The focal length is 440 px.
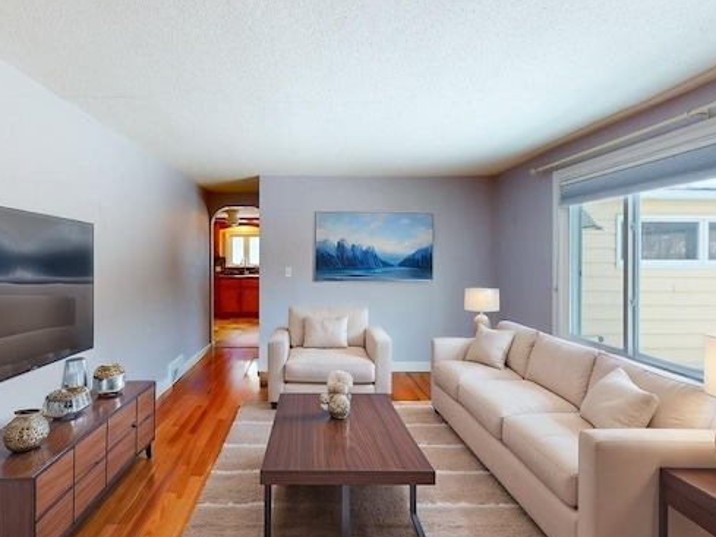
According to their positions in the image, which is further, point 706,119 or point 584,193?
point 584,193

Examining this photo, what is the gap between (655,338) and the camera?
3.33 meters

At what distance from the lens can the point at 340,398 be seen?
2.61m

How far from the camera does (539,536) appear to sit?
2212 millimetres

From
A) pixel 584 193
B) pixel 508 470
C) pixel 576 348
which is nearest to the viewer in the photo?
pixel 508 470

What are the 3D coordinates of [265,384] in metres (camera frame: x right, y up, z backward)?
(-1.02, -1.25, -4.72)

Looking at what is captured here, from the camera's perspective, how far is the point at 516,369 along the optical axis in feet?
11.7

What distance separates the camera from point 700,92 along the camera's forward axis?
105 inches

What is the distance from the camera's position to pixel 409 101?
2.83 metres

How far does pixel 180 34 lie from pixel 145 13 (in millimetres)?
188

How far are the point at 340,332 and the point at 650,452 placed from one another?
2843 millimetres

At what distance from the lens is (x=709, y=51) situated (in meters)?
2.28

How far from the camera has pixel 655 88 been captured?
8.92 feet

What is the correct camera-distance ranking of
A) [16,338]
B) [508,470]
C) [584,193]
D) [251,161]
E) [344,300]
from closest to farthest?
[16,338] < [508,470] < [584,193] < [251,161] < [344,300]

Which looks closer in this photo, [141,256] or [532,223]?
[141,256]

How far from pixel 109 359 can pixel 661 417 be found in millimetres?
3405

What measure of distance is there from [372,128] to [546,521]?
268 centimetres

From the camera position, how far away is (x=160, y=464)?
2778mm

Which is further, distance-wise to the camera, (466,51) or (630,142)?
(630,142)

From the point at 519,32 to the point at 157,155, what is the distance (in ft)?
10.9

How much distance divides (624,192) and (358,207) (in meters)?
2.77

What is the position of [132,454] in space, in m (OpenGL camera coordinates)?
(-1.35, -1.11, -2.54)

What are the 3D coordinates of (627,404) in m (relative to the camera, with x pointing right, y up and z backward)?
(1.30, -0.66, -2.26)
